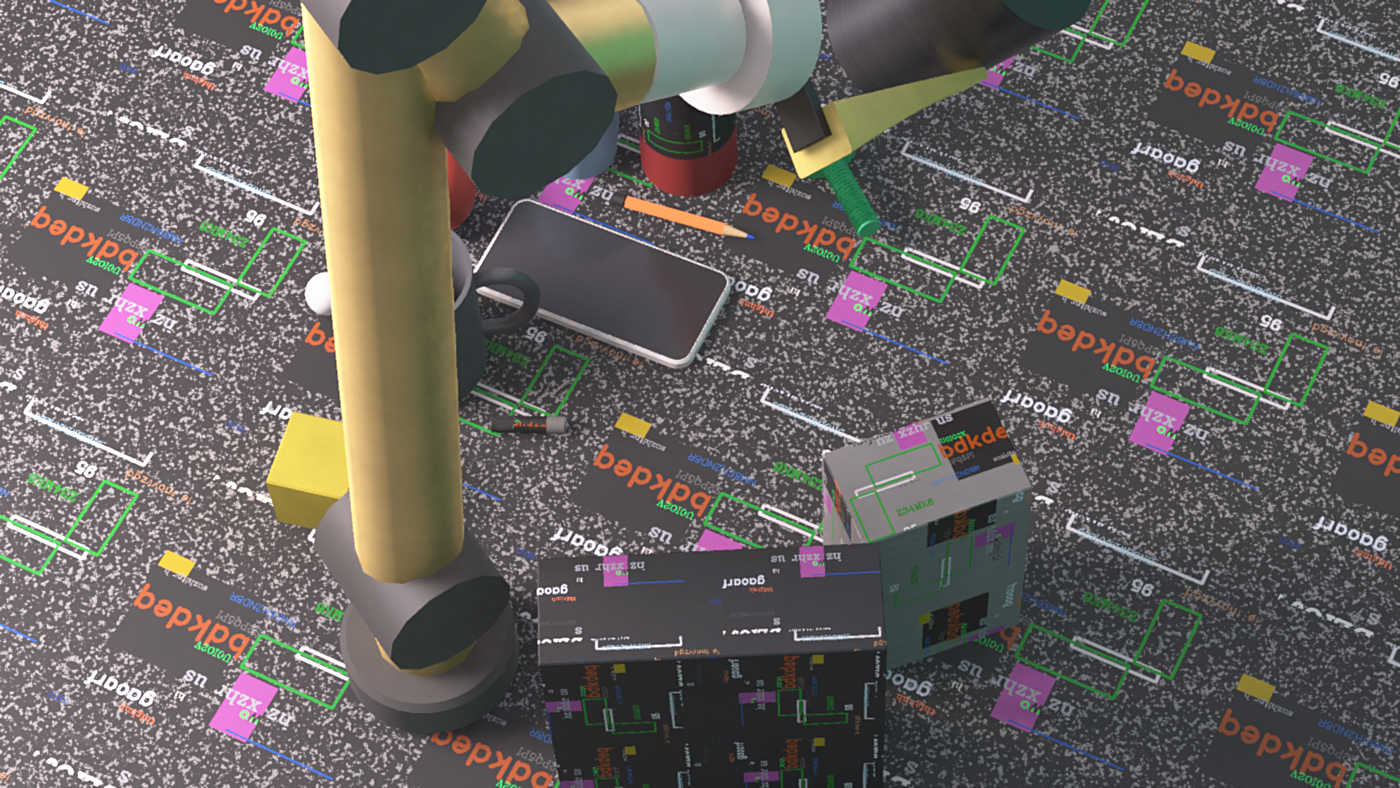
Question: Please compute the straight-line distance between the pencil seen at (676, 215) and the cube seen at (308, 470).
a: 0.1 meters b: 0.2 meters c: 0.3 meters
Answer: c: 0.3 meters

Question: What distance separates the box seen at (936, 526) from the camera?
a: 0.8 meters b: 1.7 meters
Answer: b: 1.7 meters

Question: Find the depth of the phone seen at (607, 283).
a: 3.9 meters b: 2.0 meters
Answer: b: 2.0 meters

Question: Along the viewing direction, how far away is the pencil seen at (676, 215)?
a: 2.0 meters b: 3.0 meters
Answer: a: 2.0 meters

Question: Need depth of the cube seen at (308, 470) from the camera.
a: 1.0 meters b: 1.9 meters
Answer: b: 1.9 meters

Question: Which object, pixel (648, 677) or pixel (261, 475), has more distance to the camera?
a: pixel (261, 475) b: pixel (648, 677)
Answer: a: pixel (261, 475)

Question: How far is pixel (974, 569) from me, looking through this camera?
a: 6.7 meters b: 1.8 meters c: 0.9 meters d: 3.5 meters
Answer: b: 1.8 meters

